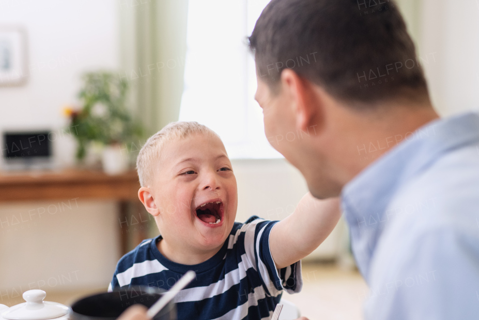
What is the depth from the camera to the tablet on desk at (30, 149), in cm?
388.9
